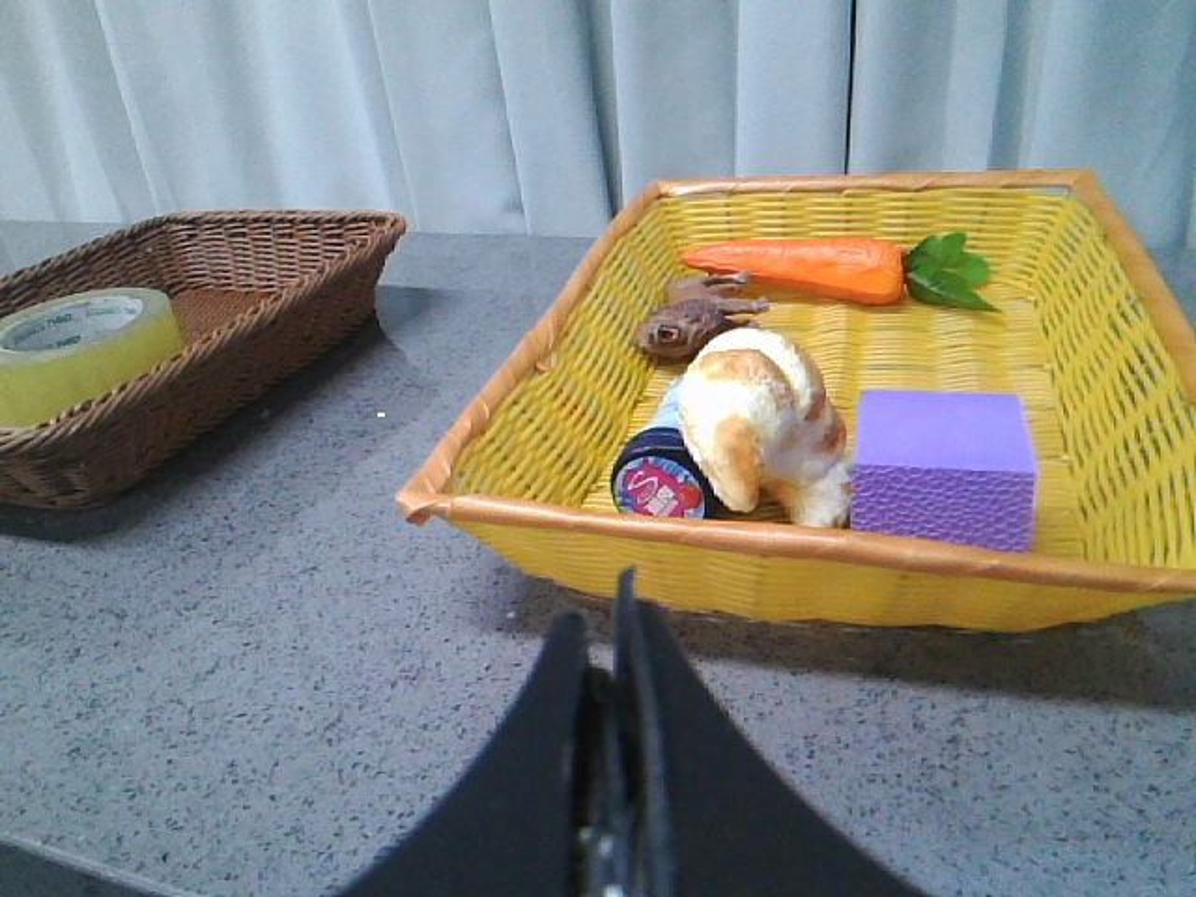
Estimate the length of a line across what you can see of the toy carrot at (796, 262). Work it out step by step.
Actual span ≈ 19.1 cm
Endpoints: (682, 257), (987, 271)
Apparent span = √((987 - 682)² + (271 - 257)²) = 305 px
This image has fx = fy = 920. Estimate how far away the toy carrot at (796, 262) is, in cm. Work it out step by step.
Distance from the camera = focal length · actual span / apparent span = 920 · 19.1 / 305 = 57.6 cm
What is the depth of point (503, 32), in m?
0.742
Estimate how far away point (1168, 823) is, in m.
0.273
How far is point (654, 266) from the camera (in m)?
0.594
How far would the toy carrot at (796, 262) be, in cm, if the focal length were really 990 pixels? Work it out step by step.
Distance from the camera = focal length · actual span / apparent span = 990 · 19.1 / 305 = 62.0 cm
